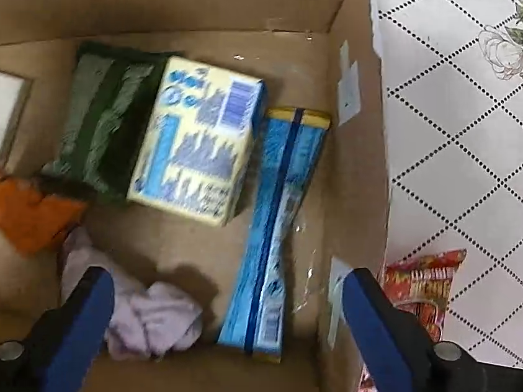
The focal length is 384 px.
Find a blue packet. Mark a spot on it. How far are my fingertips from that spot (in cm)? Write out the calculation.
Where the fingertips would meet: pixel (229, 278), depth ≈ 12.9 cm
Blue packet: pixel (276, 223), depth ≈ 23.6 cm
Forward = object depth - fingertip depth = 23.6 - 12.9 = 10.7 cm
Right of the fingertips ≈ 3.0 cm
Down from the fingertips ≈ -0.5 cm
Distance = sqrt(forward^2 + right^2 + down^2) = sqrt(10.7^2 + 3.0^2 + (-0.5)^2) = 11.1 cm
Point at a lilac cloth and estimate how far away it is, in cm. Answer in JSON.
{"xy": [149, 317], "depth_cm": 22.7}
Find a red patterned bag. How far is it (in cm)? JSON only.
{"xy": [419, 280], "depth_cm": 23.7}
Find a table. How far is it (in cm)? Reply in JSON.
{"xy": [508, 186], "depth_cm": 25.9}
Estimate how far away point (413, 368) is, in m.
0.07
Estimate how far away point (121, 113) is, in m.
0.24
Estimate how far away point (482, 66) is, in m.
0.27
